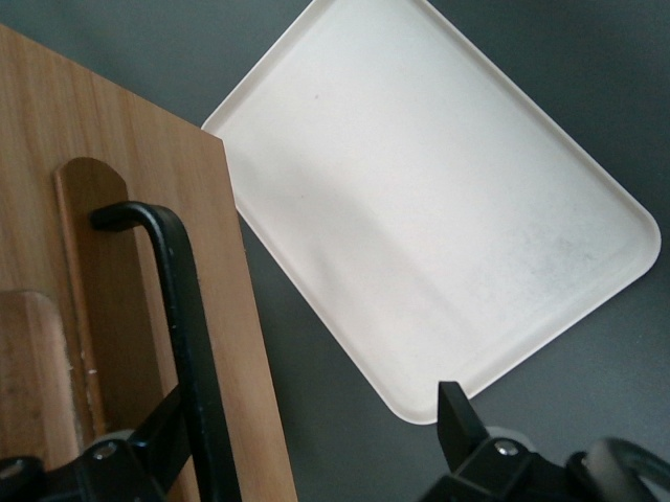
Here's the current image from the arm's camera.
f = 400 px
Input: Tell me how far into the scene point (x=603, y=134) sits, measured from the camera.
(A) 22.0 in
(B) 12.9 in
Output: (B) 12.9 in
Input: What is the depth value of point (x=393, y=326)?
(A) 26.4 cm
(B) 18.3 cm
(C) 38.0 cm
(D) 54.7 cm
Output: (C) 38.0 cm
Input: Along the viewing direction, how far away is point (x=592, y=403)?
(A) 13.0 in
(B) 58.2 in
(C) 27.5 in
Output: (A) 13.0 in
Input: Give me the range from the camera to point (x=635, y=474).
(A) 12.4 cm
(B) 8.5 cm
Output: (B) 8.5 cm
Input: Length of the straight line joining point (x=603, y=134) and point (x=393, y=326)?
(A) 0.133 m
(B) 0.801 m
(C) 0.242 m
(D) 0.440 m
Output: (C) 0.242 m
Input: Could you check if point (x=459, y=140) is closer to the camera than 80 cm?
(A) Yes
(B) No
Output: (A) Yes
